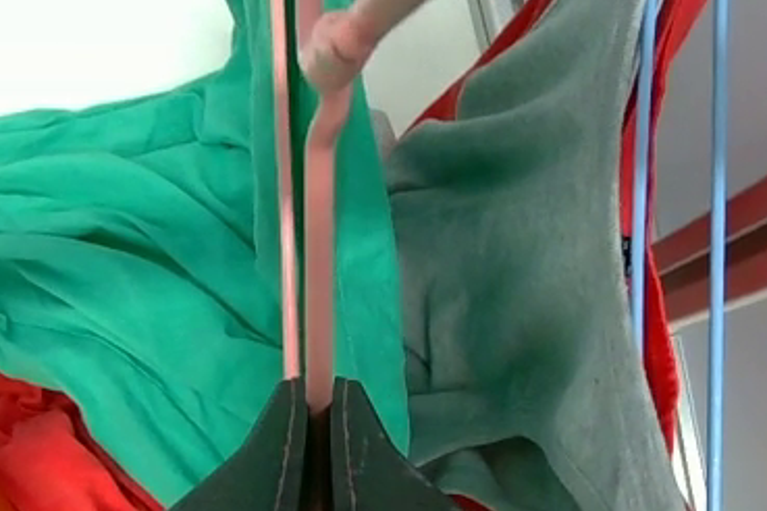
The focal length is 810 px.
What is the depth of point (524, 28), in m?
0.344
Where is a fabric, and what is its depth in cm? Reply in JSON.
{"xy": [36, 449], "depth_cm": 44.7}
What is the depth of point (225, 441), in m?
0.448
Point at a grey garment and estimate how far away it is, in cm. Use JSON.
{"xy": [535, 418], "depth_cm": 32.2}
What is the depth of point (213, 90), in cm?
51.2
